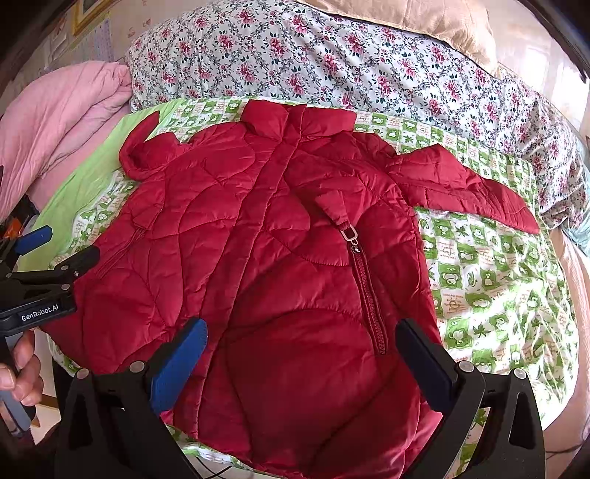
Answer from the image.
Who is nearer to the camera, the patterned sheet at 486,279 or pixel 389,397?
pixel 389,397

Is pixel 317,185 at less than 40 centimeters from the camera? True or false?
true

Give me the range from the camera to pixel 227,270. [centimetres]
~25.4 centimeters

Next, the distance between the patterned sheet at 486,279 and pixel 317,185. [centimetres]
~29.9 centimeters

Estimate how far from the lens pixel 141,259 is. [centimetres]
~25.9 centimeters

In the actual world, pixel 227,270 is how far from pixel 180,201 in centimetres?
~15.4 centimeters

In this image, which is closer: pixel 180,201 or pixel 451,388?
pixel 451,388

